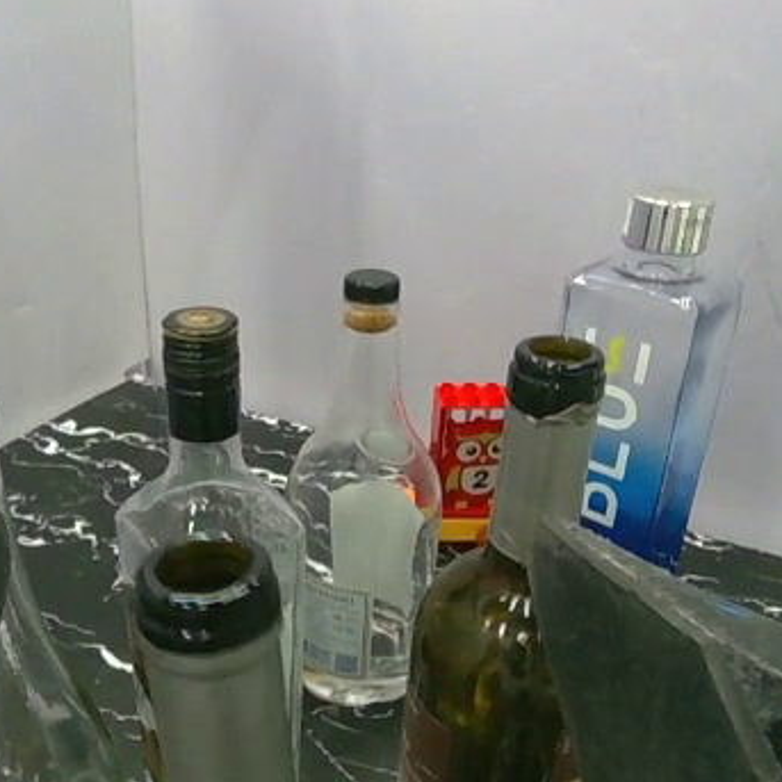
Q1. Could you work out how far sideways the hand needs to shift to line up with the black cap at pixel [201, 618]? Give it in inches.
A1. 0.4 inches to the left

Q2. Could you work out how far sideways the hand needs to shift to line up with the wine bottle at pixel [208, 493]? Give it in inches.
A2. 1.0 inches to the left

